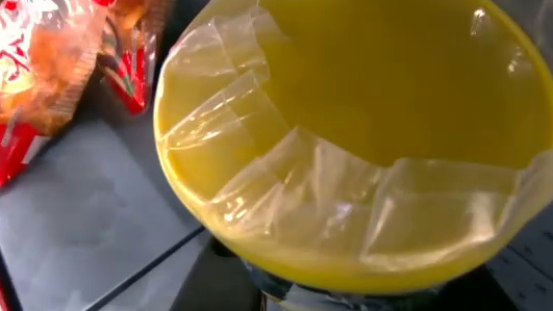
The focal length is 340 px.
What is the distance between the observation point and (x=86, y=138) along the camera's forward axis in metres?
0.367

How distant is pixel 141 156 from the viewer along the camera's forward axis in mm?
346

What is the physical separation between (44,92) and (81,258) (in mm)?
157

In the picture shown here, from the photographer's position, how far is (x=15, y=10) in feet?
1.207

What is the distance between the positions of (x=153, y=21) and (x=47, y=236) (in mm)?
219

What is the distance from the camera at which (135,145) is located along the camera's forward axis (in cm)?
35.4

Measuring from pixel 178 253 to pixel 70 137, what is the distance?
0.609 ft

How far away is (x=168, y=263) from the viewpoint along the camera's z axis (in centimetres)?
27.9

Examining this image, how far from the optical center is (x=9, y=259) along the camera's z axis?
295 millimetres

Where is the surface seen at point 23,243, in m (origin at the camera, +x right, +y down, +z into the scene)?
(-0.213, 0.075, 0.302)

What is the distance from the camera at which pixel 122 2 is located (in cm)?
31.8

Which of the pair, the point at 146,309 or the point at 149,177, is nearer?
the point at 146,309

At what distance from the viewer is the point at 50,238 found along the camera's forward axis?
30.3cm

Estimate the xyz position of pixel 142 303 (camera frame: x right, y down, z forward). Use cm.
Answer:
(-10.0, 11.2, 26.2)

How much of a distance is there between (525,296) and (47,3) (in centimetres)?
42.6

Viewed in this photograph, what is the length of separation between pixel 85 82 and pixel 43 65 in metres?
0.039

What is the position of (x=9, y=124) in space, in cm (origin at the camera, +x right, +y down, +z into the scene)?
(-24.6, -2.8, 33.6)

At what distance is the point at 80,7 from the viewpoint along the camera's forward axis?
293mm

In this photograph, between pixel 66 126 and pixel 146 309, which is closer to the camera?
pixel 146 309

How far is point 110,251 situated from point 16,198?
4.64 inches
